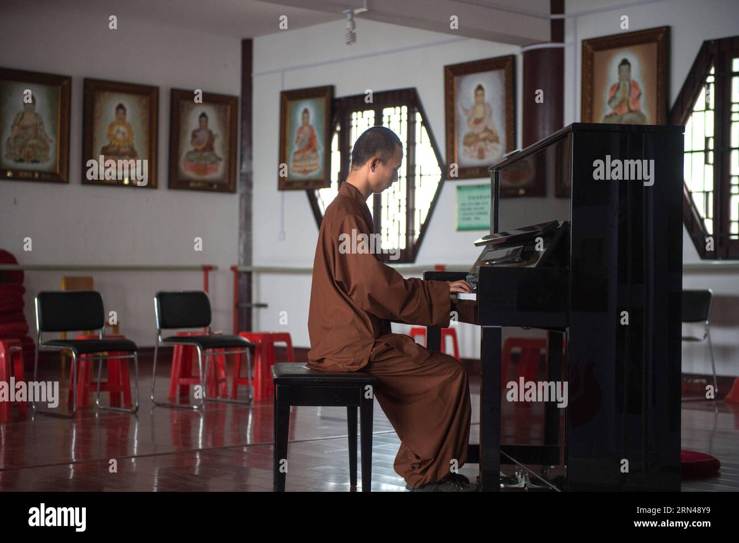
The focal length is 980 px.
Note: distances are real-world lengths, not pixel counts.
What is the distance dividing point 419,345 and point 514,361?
4522 mm

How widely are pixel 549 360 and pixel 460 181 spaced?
15.1 feet

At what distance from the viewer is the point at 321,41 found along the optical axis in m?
9.52

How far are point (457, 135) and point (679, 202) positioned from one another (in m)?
5.34

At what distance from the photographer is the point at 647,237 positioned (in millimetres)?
3266

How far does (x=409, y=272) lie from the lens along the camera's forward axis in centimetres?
880

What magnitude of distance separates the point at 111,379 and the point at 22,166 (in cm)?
281

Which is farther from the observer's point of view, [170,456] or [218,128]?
[218,128]

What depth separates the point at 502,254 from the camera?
3775 millimetres

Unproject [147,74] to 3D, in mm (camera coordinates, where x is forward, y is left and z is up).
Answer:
(9406, 2123, 1881)

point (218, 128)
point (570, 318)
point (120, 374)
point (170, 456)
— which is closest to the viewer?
point (570, 318)

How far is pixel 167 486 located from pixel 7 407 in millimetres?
2327

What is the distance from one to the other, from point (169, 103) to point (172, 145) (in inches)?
16.0

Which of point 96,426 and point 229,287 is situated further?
point 229,287

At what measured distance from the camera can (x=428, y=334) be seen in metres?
4.18

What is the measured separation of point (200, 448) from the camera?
4941mm

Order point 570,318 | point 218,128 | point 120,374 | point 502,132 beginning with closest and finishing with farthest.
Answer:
point 570,318 → point 120,374 → point 502,132 → point 218,128

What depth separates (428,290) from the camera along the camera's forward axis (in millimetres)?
3479

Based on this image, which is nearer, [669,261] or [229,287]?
[669,261]

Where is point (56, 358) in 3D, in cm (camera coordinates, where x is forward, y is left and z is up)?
(879, 280, -78)

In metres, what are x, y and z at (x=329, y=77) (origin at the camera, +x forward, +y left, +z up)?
(9.46, 0.39, 1.87)

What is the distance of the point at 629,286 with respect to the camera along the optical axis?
3.25 meters

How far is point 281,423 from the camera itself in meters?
3.37
